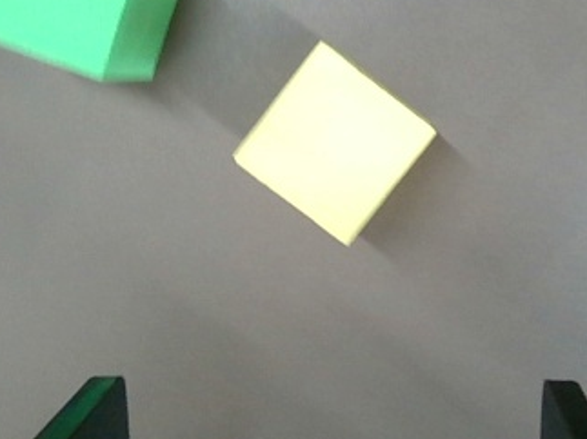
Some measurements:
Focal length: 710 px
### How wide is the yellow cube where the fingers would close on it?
0.062 m.

